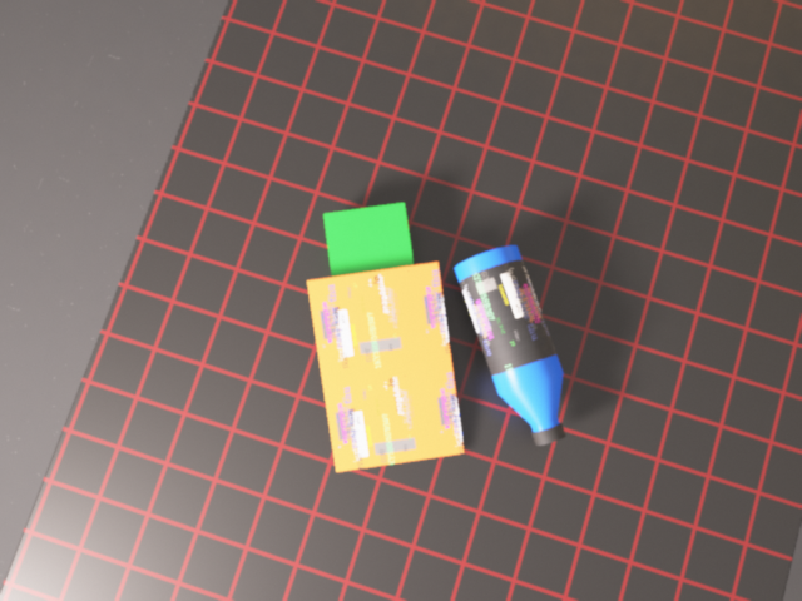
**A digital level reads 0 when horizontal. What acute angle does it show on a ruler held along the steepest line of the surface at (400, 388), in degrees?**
Around 13 deg

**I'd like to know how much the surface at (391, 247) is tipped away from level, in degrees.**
Around 0 deg

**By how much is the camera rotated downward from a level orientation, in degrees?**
Around 82 deg

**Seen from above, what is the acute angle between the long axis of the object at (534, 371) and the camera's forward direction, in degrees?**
Around 19 deg

